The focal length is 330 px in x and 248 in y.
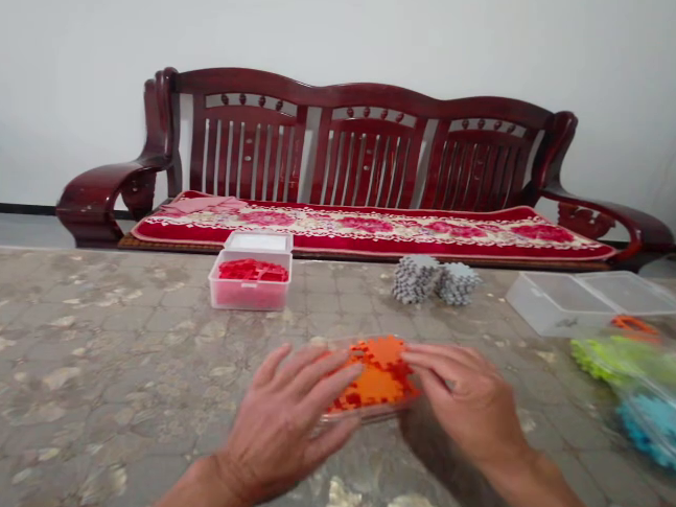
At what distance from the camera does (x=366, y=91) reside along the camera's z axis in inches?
45.99

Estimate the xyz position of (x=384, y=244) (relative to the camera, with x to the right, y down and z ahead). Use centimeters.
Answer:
(14.1, -3.9, 102.3)

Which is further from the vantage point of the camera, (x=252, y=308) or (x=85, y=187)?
(x=85, y=187)

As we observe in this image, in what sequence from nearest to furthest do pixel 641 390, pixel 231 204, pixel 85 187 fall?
pixel 641 390 → pixel 85 187 → pixel 231 204

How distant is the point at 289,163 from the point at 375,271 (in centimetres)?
86.3

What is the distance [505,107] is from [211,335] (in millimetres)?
1540

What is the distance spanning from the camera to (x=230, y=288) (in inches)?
19.57

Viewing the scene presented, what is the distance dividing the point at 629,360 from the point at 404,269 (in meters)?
0.327

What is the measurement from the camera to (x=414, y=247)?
1.050 meters

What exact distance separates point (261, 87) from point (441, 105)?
0.725 meters

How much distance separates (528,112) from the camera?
131.3 centimetres

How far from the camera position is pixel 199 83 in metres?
1.100

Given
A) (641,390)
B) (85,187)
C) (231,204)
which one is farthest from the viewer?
(231,204)

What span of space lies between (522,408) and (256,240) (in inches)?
19.64

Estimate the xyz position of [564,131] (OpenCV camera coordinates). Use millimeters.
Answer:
(960, -688, 1364)

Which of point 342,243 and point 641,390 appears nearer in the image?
point 641,390

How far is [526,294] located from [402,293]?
21.1 cm

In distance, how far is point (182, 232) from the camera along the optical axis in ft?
3.152

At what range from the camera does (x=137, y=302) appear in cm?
51.3

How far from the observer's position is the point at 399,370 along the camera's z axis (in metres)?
0.422

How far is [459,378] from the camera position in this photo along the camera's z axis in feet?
1.093

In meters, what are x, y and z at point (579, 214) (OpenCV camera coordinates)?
(0.974, -0.214, 1.371)

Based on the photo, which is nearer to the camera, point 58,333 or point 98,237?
point 58,333
